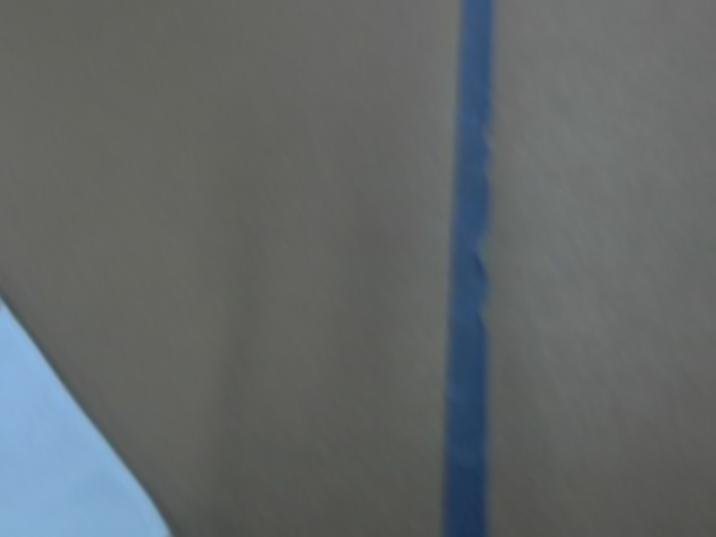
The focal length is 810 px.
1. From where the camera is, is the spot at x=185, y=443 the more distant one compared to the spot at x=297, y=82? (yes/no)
No.
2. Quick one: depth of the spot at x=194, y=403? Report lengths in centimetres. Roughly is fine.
21
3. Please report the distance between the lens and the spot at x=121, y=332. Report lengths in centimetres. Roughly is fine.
23
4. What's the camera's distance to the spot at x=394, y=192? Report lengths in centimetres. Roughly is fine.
24
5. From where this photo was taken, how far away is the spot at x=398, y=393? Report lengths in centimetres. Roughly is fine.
21
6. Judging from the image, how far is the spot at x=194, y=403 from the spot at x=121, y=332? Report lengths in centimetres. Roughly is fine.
3
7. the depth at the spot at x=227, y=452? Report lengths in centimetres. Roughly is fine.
21
